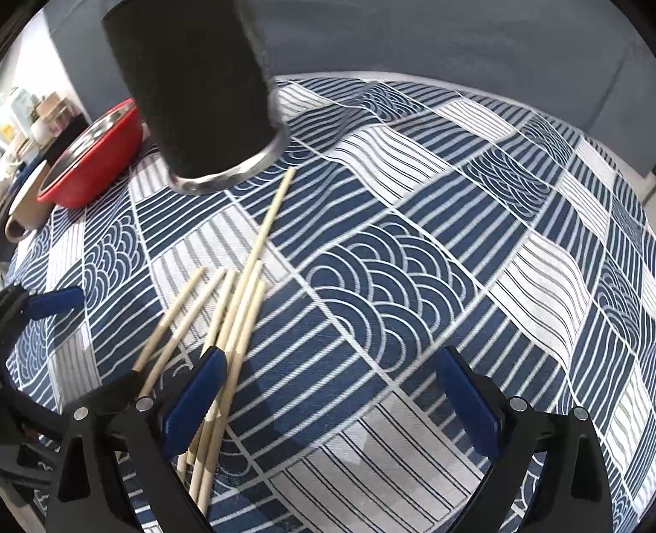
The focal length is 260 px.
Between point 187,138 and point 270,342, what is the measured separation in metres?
0.14

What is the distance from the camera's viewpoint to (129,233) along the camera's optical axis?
0.17 m

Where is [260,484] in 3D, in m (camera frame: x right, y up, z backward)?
(-0.031, -0.099, -0.086)

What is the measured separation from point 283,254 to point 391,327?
7.1cm

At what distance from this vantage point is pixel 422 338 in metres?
0.12

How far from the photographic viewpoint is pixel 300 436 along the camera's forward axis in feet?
0.32

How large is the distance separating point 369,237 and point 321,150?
9.2 cm

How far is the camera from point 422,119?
217 mm

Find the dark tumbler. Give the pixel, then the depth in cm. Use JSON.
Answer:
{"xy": [200, 91], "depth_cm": 11.9}

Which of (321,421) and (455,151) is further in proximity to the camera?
(455,151)

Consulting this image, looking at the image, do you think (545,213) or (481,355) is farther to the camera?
(545,213)

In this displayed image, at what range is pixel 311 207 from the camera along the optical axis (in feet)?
0.53

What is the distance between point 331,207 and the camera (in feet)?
0.53

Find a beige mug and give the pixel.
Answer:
(27, 211)

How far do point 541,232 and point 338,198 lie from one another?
15.2cm

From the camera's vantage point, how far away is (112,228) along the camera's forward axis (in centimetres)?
17.4

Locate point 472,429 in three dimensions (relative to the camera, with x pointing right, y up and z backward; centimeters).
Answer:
(4.9, -5.4, -6.6)

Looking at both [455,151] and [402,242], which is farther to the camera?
[455,151]

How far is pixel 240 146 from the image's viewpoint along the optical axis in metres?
0.17
